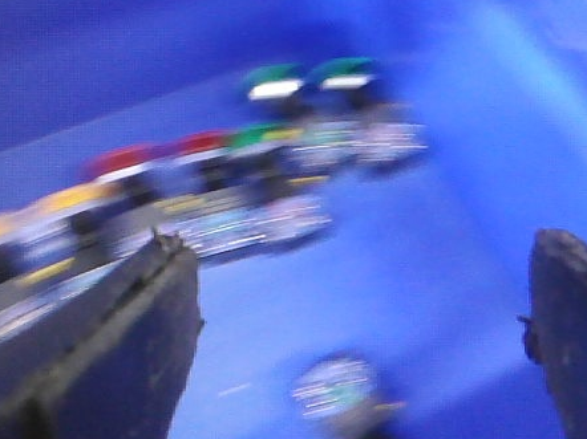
Prompt: Would the gripper still be short of the blue crate at (130,8) after advancing 20 centimetres in the direction it points?
1. No
2. Yes
Response: 2

Prompt: Lateral shift needed to align the end effector with the blue crate at (130,8)?
1. 11.9 centimetres left
2. 11.9 centimetres right
Response: 1

Prompt: Compute the up-down displacement of the blue crate at (130,8) from the gripper's pointing axis in the gripper's frame.
Response: 0.7 centimetres up

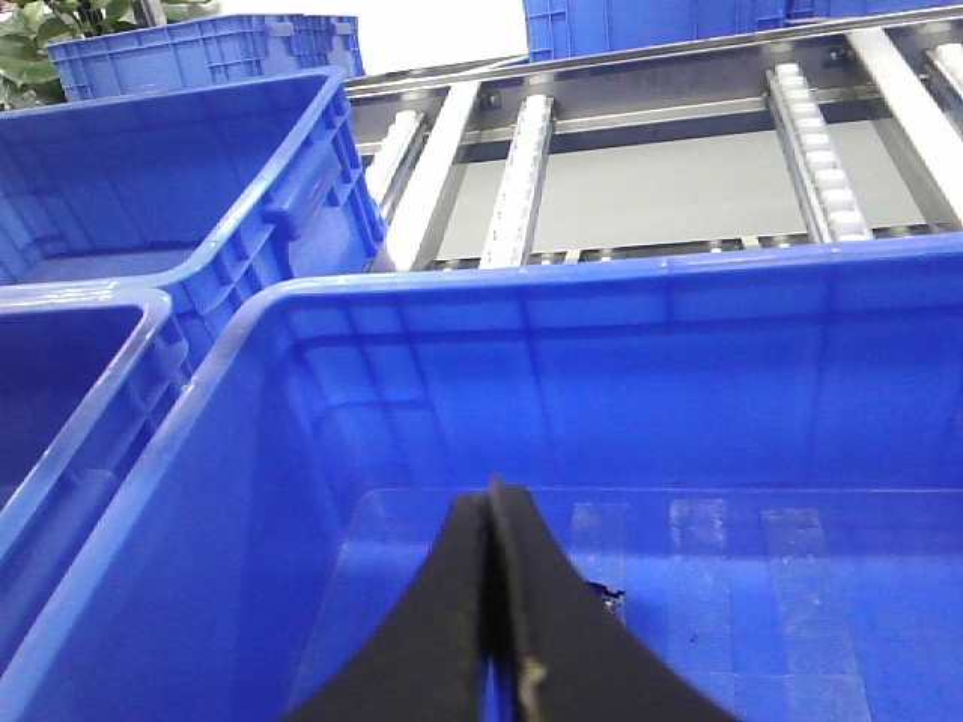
Prompt: Would the gripper still be short of the blue crate at (602,318) after advancing 50 centimetres in the direction it points?
1. No
2. Yes
Response: 1

Prompt: Lateral shift needed to align the end effector with the blue crate at (602,318)?
1. 5.9 centimetres right
2. 5.9 centimetres left
Response: 1

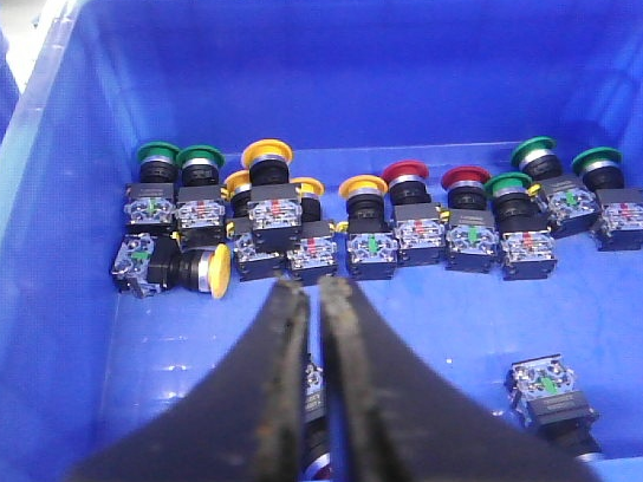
Prompt: Would the gripper still be short of the blue crate at (39,164) after advancing 13 centimetres in the direction it points?
1. No
2. Yes
Response: 2

Prompt: Lateral shift needed to align the end effector with the blue crate at (39,164)?
1. 13.6 centimetres left
2. 13.6 centimetres right
Response: 1

